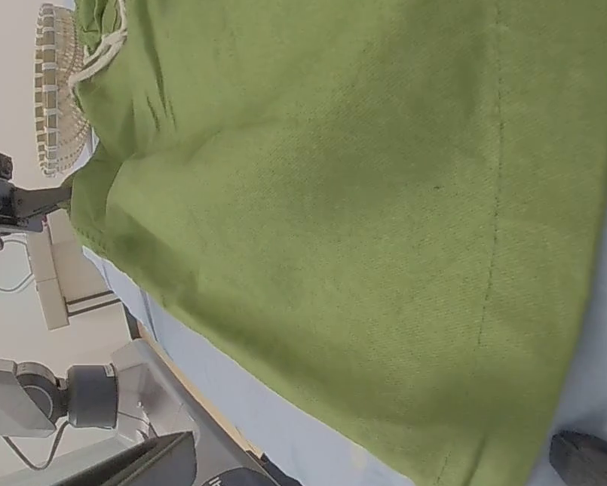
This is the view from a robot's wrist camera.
Say the depth of pixel (176, 447).
1: 17.6 cm 2: 8.7 cm
2: 8.7 cm
Is pixel (25, 336) at a shallower depth than pixel (397, 159)?
1: Yes 2: No
2: No
pixel (213, 470) further from lens than pixel (439, 262)
1: No 2: Yes
2: Yes
How much more distant from the viewpoint is pixel (225, 114) than pixel (400, 406)?
1: 2.6 cm 2: 5.9 cm 3: 3.9 cm 4: 1.7 cm
2: 5.9 cm
